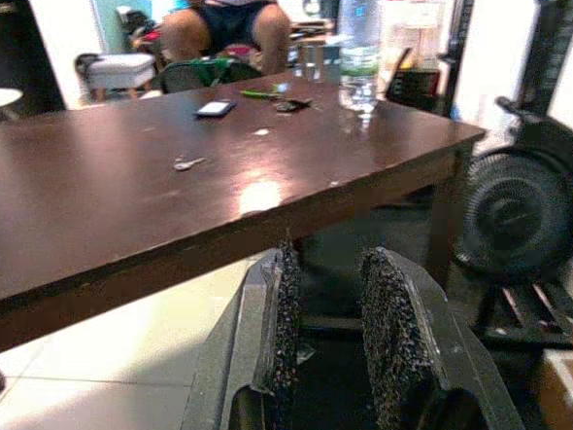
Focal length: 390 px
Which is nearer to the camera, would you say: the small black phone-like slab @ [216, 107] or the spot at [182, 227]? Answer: the spot at [182, 227]
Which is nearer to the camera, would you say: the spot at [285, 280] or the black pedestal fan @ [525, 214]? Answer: the spot at [285, 280]
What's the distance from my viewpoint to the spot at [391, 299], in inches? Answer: about 3.4 in
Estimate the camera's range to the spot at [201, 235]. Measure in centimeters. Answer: about 41.0 cm
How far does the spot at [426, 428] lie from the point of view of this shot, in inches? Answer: about 2.7 in
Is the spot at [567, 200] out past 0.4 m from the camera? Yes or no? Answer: yes
